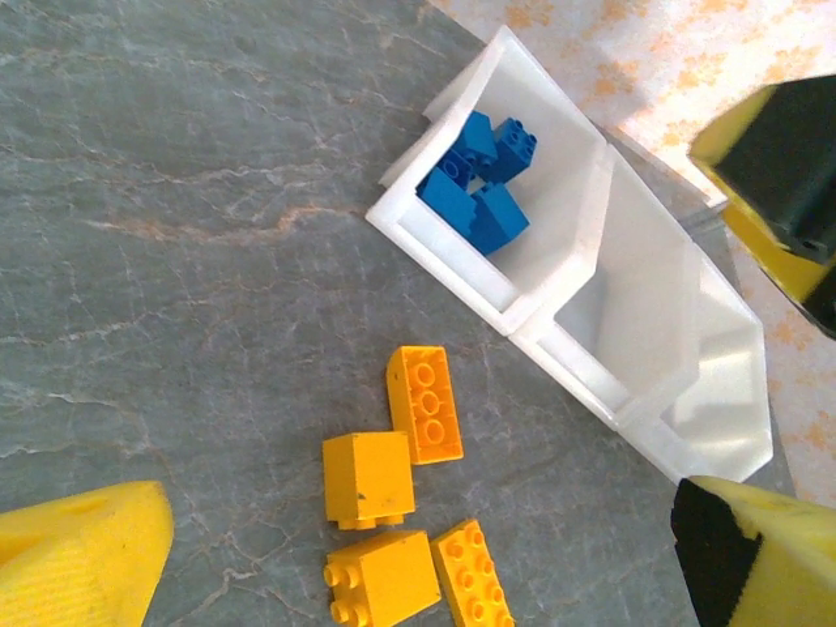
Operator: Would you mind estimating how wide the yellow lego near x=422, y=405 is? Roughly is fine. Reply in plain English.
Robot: Around 4 cm across.
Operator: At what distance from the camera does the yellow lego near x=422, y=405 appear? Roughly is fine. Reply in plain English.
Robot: It's 28 cm away.
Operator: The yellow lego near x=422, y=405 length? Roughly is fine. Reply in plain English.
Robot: Estimated 6 cm.
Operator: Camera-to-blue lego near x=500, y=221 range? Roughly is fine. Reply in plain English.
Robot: 36 cm, roughly.
